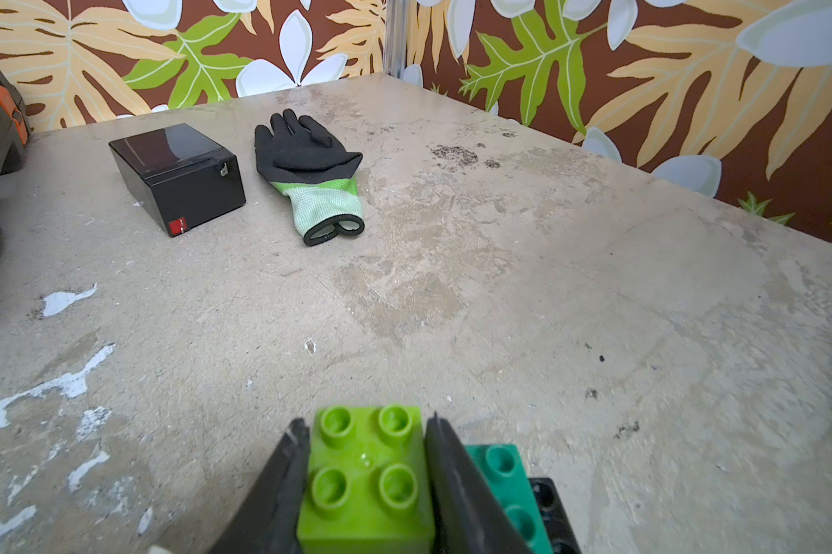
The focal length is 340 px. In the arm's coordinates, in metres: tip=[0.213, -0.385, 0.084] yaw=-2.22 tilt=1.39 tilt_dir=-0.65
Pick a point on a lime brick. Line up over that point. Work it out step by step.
Lime brick: pixel (367, 515)
Spot straight below the gripper: (373, 439)
Offset right in the picture: about -0.001 m
Offset up in the picture: about -0.018 m
Picture right, in the arm's axes = (cos(yaw), sin(yaw)) = (cos(-2.22), sin(-2.22)) = (-0.605, -0.797)
Picture up, in the arm's axes = (-sin(yaw), cos(yaw)) = (0.797, -0.605)
Move = offset right * picture right + offset up * picture up = -0.001 * (-0.605, -0.797) + (-0.018) * (0.797, -0.605) = (-0.014, 0.012) m
Goal = tip + move = (0.213, -0.385) + (-0.014, 0.012) = (0.199, -0.373) m
Length of the move = sqrt((-0.014)^2 + 0.012^2) = 0.018 m
Lined up before moving (within 0.02 m)? 0.018 < 0.02, so yes
